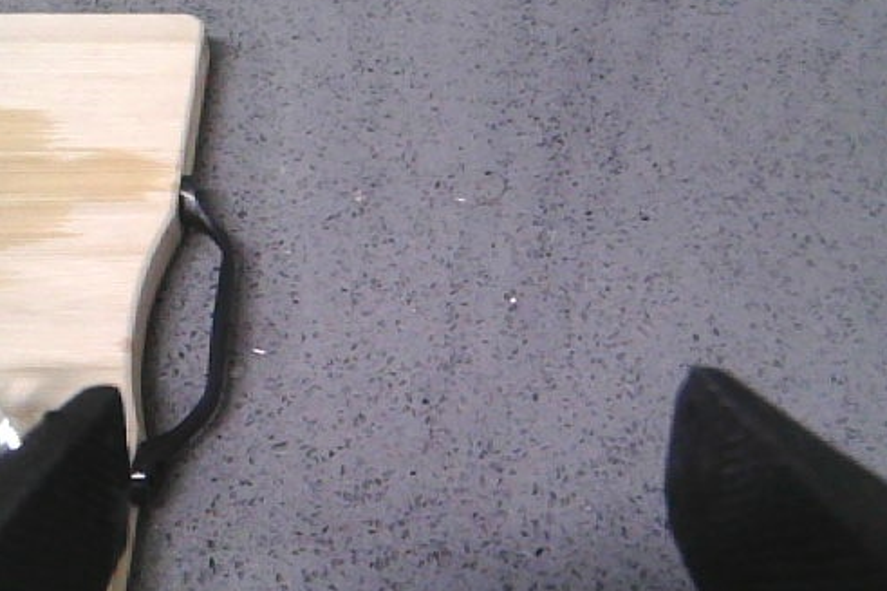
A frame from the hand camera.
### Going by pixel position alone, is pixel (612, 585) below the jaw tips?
Yes.

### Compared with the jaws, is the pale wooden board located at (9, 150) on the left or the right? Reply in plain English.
To line up with the pale wooden board, the gripper must shift left.

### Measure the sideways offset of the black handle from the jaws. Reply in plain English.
The sideways correction needed to align the end effector with the black handle is 0.072 m to the left.

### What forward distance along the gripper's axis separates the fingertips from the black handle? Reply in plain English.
The approach-axis offset between the TCP and the black handle is 0.116 m.

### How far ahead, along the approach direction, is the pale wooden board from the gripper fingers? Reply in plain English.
Along the gripper's pointing direction, the pale wooden board lies ahead of the fingertips by 0.205 m.

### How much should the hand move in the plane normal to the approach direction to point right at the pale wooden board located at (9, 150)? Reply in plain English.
The in-plane displacement from the gripper axis to the pale wooden board located at (9, 150) amounts to 0.139 m to the left and 0.024 m down.

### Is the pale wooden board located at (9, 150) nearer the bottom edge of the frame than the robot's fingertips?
No.

